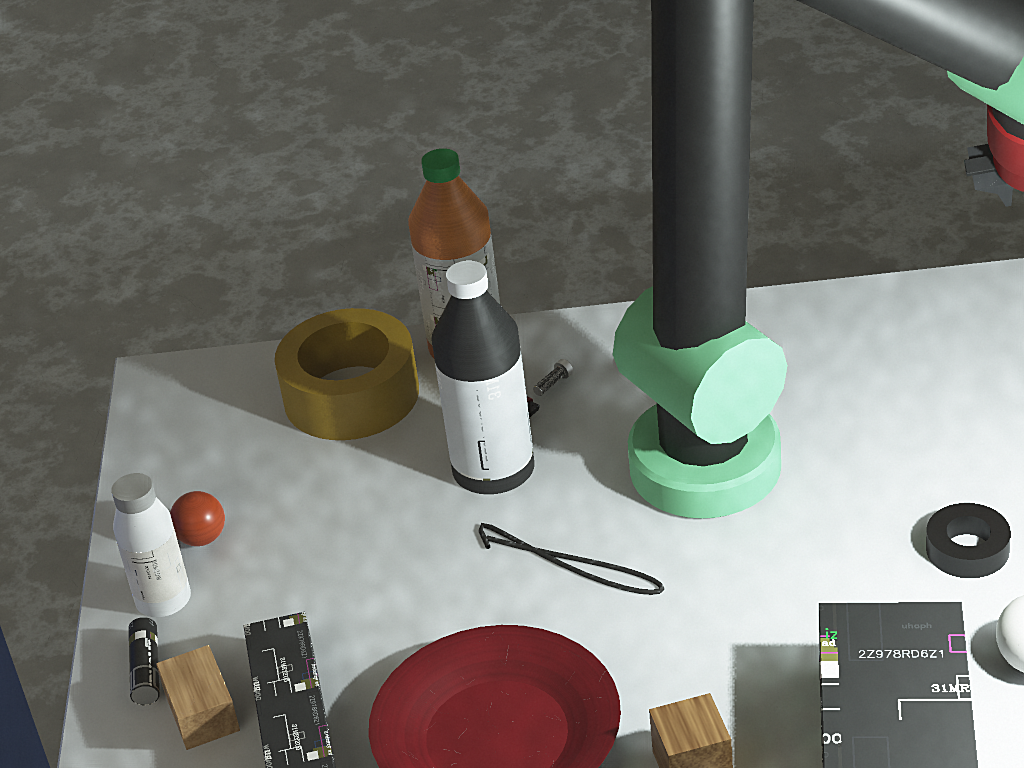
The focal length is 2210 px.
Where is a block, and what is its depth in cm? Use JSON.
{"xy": [690, 735], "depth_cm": 146.2}
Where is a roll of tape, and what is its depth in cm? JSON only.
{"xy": [351, 397], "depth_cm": 176.9}
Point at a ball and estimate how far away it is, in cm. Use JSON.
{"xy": [197, 518], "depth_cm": 168.8}
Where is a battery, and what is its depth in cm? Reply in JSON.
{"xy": [143, 661], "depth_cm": 159.6}
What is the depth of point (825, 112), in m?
3.479
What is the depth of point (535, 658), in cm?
157.2
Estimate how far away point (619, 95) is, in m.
3.577
